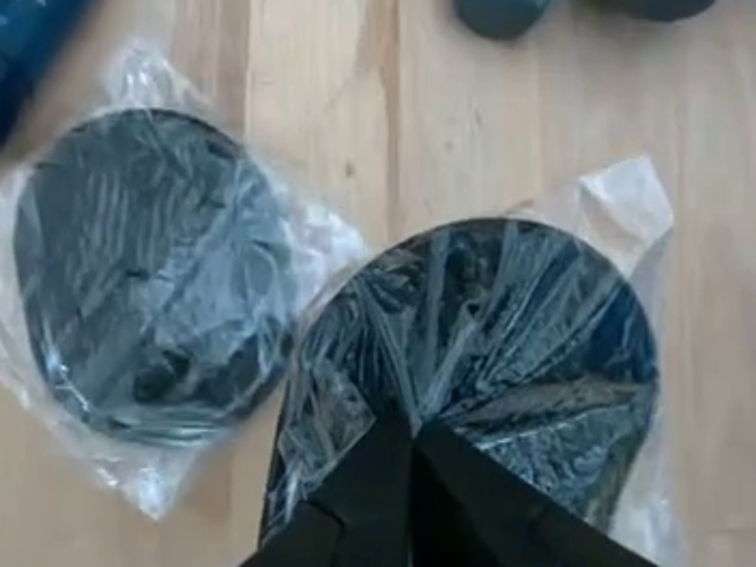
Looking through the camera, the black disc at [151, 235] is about 19 centimeters away.
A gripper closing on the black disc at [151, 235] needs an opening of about 7 centimeters.
